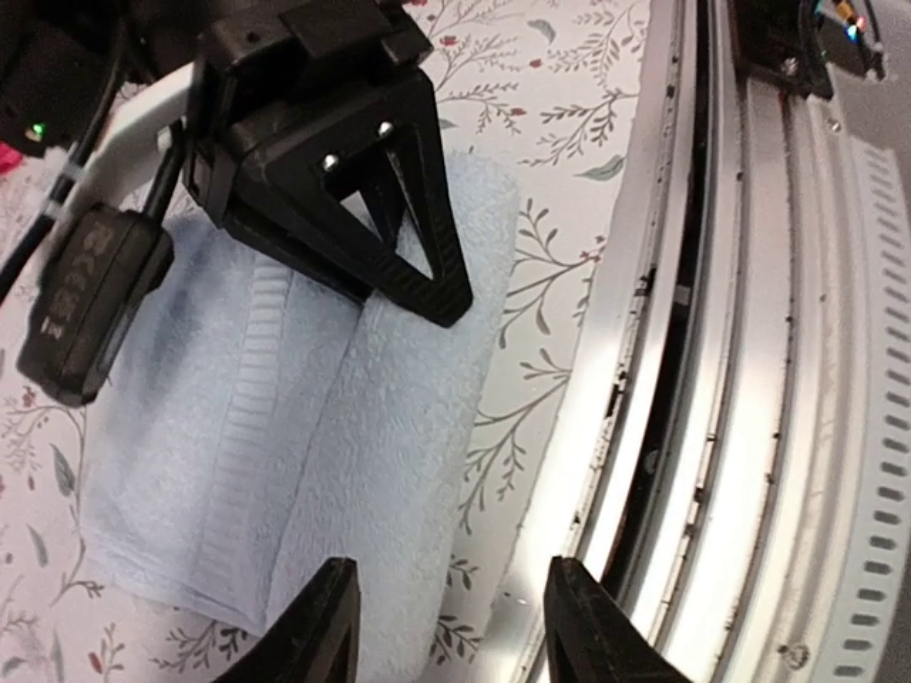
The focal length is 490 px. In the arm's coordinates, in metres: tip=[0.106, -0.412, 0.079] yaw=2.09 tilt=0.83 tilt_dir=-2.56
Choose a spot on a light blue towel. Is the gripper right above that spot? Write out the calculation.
Light blue towel: at (279, 427)
Going straight down, the gripper lands at: (468, 557)
Offset right in the image: about -0.069 m
Offset up in the image: about 0.045 m
Image right, in the arm's axes = (cos(yaw), sin(yaw)) = (cos(2.09), sin(2.09)) = (-0.496, 0.868)
Image up, in the arm's axes = (-sin(yaw), cos(yaw)) = (-0.868, -0.496)
Move = offset right * image right + offset up * image up = -0.069 * (-0.496, 0.868) + 0.045 * (-0.868, -0.496) = (-0.005, -0.082) m
Target = tip + move = (0.106, -0.412) + (-0.005, -0.082) = (0.101, -0.494) m
Distance to move = sqrt((-0.005)^2 + (-0.082)^2) = 0.082 m
Lined up (within 0.02 m)? 0.082 >= 0.02, so no
